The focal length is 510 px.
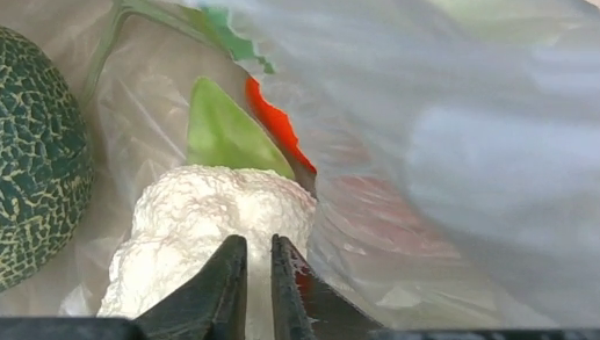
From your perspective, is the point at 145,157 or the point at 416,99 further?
the point at 145,157

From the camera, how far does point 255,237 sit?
163 millimetres

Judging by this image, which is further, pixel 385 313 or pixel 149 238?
pixel 385 313

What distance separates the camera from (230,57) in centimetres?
22.6

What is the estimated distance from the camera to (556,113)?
0.208m

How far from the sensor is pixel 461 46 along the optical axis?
0.216 meters

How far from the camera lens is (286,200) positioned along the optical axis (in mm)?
174

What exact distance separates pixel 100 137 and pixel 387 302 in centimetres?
16.0

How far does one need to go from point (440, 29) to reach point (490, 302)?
0.116m

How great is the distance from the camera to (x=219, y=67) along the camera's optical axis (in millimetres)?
247

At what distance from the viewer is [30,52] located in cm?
18.8

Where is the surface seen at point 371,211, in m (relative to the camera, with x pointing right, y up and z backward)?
(0.030, -0.017, -0.215)

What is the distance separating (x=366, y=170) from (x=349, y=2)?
7.2 centimetres

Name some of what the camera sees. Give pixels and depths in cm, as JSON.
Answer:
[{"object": "knobbly white cauliflower", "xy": [211, 212], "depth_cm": 16.6}]

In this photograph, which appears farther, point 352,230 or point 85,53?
point 85,53

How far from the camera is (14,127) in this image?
0.544ft

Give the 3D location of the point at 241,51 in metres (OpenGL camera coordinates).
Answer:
(-0.026, 0.053, -0.222)

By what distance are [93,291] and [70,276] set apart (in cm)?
1.5
